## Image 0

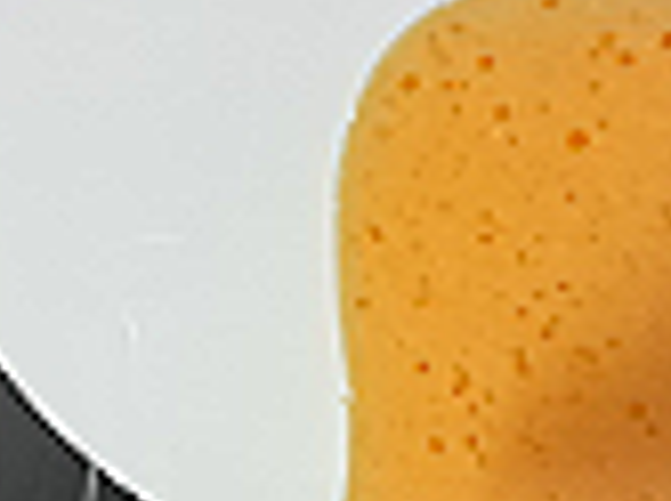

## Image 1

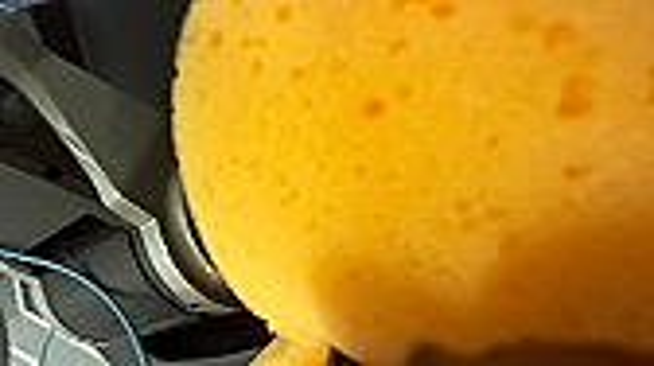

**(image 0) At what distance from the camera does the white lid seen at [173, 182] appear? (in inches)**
11.9

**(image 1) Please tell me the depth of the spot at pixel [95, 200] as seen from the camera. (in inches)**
7.5

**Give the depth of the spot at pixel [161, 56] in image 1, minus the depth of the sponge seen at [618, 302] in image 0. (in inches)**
7.4

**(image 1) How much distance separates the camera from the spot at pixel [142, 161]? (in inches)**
8.1

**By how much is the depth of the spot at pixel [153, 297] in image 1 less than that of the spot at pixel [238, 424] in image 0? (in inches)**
3.1

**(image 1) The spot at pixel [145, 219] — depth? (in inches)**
7.8

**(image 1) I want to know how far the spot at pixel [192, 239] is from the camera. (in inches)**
8.0

